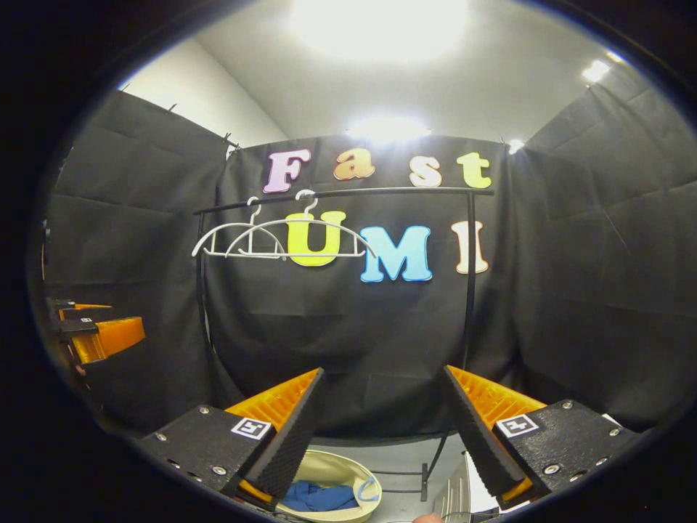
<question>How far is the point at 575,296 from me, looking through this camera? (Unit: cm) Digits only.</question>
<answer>47.2</answer>
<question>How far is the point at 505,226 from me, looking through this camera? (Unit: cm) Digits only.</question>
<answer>95.8</answer>
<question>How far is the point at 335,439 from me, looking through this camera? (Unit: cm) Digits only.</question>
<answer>87.0</answer>
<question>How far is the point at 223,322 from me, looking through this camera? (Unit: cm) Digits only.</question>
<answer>109.1</answer>
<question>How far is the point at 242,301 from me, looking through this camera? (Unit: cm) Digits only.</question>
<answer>110.5</answer>
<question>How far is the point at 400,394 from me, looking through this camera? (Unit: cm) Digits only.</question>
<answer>91.3</answer>
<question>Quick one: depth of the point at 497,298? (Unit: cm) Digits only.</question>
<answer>92.1</answer>
